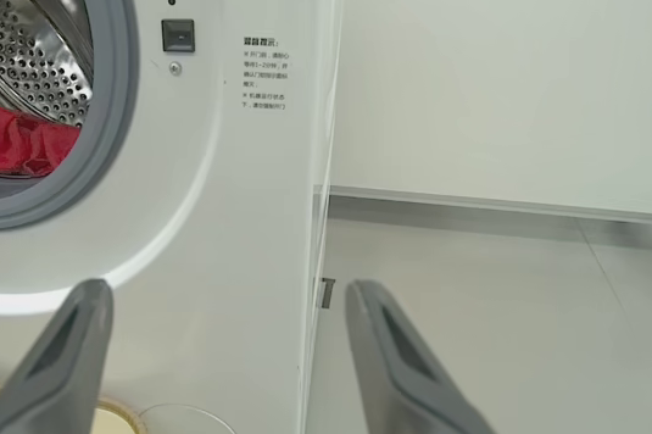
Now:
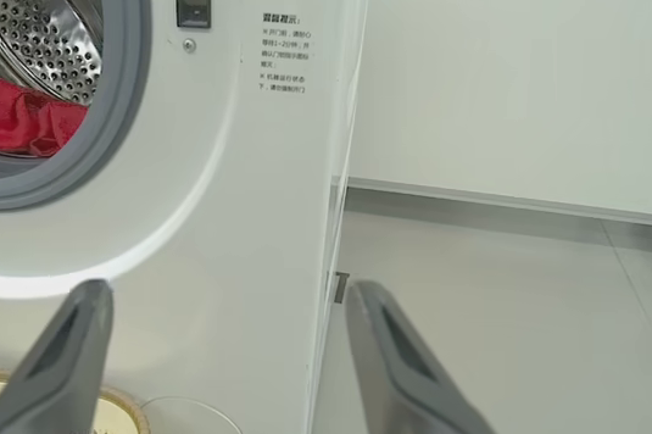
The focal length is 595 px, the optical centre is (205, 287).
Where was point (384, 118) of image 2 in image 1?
[362, 127]
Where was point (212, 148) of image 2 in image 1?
[200, 163]
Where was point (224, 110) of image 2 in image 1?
[210, 127]
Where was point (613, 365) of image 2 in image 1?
[592, 357]
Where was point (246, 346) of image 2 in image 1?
[239, 352]
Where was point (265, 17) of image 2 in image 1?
[245, 41]
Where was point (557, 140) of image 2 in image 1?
[529, 143]
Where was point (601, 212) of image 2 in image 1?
[575, 211]
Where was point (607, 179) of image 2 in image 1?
[579, 179]
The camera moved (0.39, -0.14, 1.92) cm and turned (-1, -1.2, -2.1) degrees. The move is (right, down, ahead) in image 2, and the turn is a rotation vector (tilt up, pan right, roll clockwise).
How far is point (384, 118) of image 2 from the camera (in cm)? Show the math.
In image 1: (362, 127)
Lens distortion: small
Without the rotation = (362, 127) rotated by (1, 1.2, 2.1) degrees = (382, 121)
Parallax in y = 121 − 118 = 3 px, too small to triangulate
Estimated depth ≈ 95.0 cm
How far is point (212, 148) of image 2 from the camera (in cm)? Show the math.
In image 1: (200, 163)
Lens distortion: small
Without the rotation = (200, 163) rotated by (1, 1.2, 2.1) degrees = (217, 152)
Parallax in x = 217 − 212 = 5 px, too small to triangulate
Estimated depth ≈ 40.5 cm
